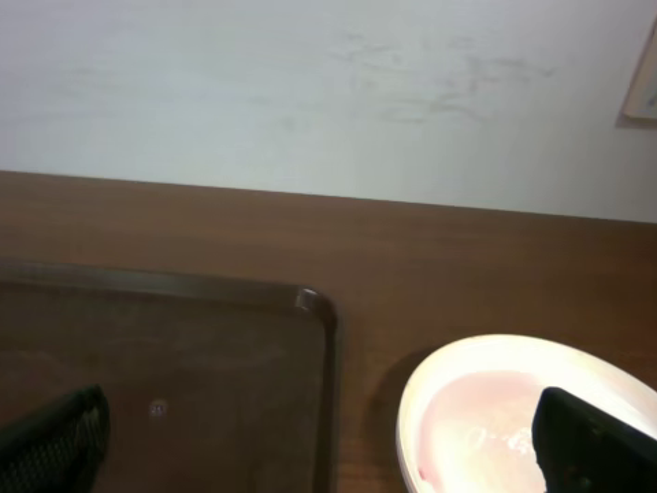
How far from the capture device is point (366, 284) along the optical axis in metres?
0.442

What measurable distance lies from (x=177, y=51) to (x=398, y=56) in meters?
0.276

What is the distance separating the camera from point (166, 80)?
56.5 cm

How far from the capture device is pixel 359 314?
15.73 inches

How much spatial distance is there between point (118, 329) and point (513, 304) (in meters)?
0.356

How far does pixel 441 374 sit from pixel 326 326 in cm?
10.7

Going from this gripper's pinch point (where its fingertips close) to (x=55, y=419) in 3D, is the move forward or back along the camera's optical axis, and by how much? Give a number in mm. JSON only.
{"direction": "back", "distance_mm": 19}

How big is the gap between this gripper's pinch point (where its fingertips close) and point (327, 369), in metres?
0.247

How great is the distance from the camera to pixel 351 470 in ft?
0.877

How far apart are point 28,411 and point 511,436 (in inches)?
12.59

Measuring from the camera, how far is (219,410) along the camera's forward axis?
11.73 inches

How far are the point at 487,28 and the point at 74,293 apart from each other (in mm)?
527

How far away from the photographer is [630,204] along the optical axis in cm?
60.2

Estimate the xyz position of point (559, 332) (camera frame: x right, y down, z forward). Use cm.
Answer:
(20.3, 7.5, 39.4)

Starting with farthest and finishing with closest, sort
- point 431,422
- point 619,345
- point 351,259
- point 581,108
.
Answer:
point 581,108
point 351,259
point 619,345
point 431,422

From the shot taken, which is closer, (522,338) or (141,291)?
(522,338)

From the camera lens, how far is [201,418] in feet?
0.956

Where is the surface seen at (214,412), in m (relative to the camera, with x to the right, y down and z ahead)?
(-0.077, 0.111, 0.295)

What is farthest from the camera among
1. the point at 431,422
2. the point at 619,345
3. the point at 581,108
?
the point at 581,108

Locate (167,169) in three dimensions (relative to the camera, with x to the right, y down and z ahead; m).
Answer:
(-0.227, -0.109, 0.620)

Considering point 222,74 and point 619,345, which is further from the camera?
point 222,74

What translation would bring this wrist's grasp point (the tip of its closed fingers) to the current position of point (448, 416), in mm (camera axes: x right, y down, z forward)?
(83, 81, 207)

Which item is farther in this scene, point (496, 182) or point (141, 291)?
point (496, 182)

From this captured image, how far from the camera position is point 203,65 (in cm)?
55.5

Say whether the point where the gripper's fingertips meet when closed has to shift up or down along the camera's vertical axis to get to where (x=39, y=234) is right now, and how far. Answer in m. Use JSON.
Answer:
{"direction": "up", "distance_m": 0.047}

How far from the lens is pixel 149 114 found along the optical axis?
58.6cm

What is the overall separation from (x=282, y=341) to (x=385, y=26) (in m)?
0.391
